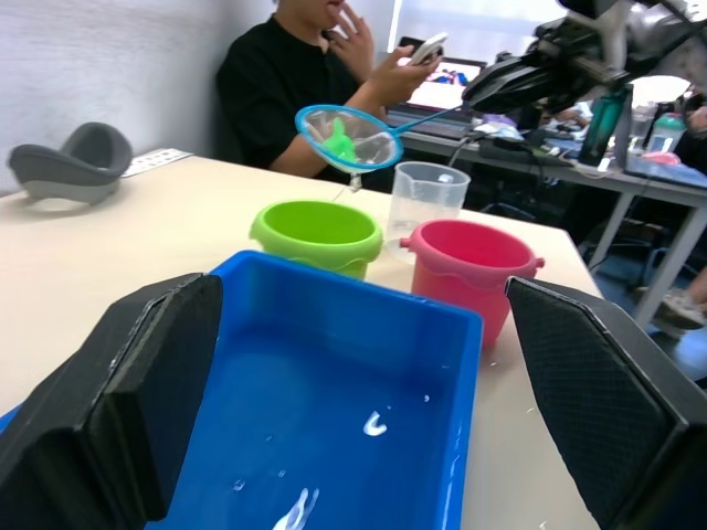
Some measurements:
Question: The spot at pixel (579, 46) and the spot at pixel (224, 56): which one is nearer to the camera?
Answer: The spot at pixel (579, 46)

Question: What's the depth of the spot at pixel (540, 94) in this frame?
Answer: 35.3 centimetres

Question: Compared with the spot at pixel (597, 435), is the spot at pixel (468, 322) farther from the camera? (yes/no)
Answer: Yes

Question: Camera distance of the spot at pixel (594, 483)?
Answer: 6.9 centimetres

